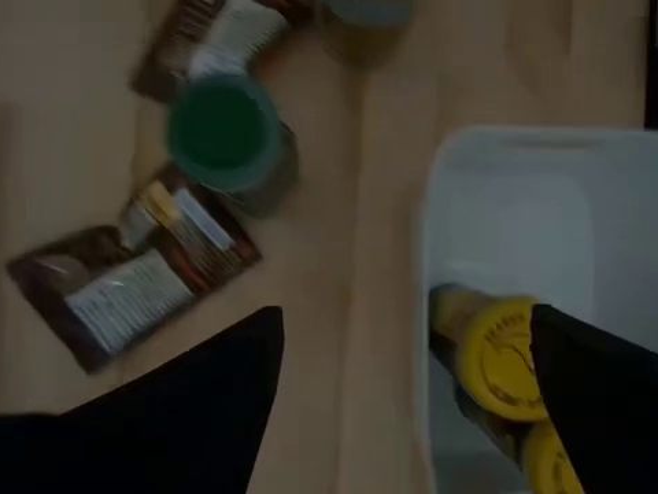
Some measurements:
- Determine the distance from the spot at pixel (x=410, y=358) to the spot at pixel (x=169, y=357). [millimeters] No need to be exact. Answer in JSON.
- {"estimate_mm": 150}
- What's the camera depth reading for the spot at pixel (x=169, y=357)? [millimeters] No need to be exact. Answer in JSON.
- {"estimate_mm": 280}
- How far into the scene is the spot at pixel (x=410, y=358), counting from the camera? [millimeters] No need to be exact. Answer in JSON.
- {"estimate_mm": 283}
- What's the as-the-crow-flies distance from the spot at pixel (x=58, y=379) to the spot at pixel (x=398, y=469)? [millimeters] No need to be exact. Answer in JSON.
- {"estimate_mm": 216}
